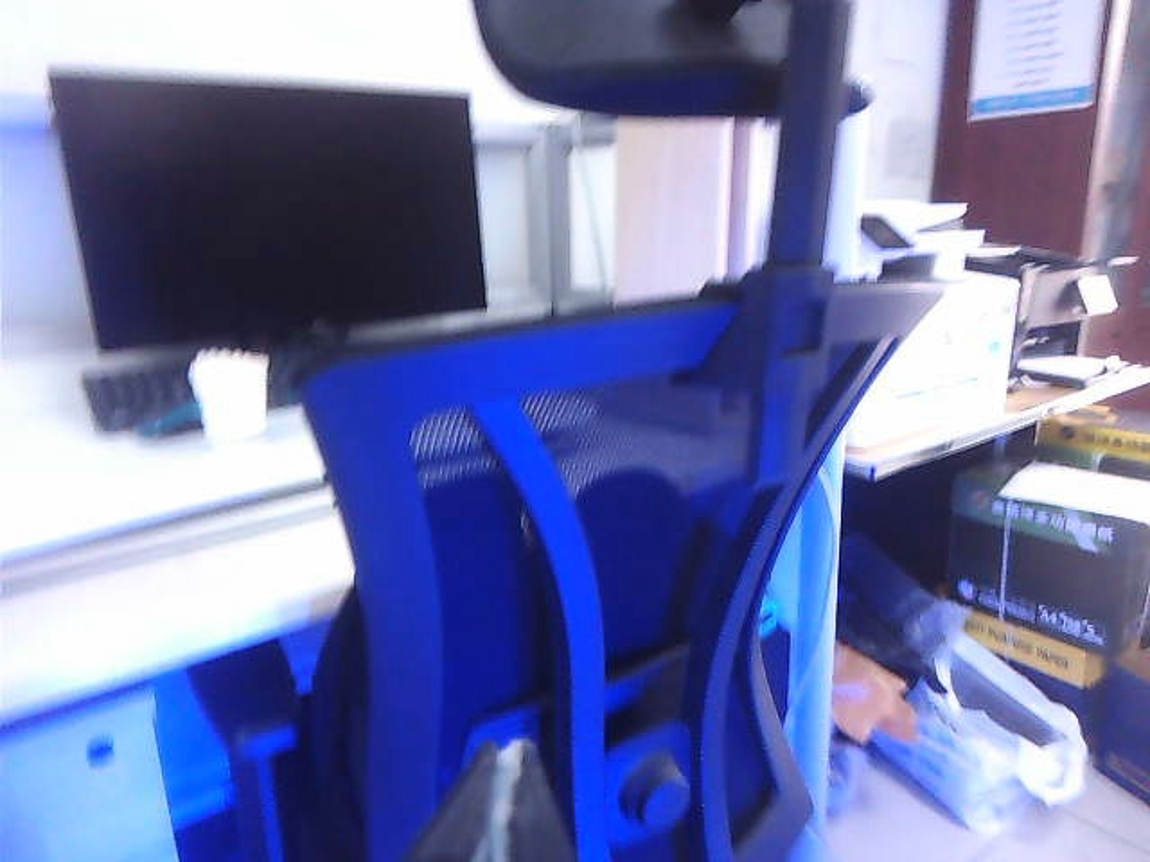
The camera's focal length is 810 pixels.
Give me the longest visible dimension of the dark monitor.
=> 49.4 cm
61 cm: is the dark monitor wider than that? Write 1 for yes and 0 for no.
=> 0
